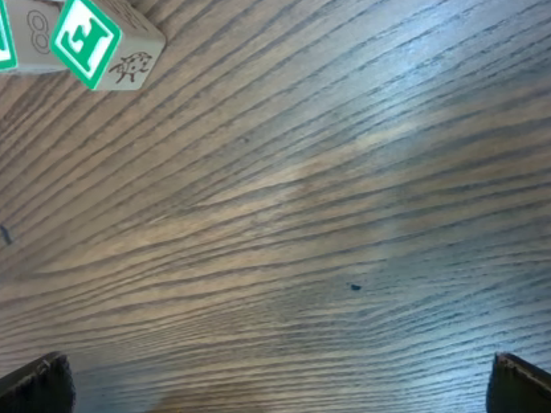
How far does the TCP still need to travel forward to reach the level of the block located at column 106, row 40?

Around 0.112 m

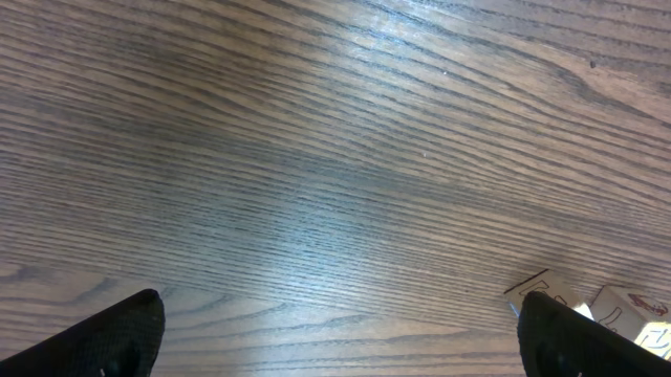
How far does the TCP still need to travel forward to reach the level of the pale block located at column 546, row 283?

Around 0.082 m

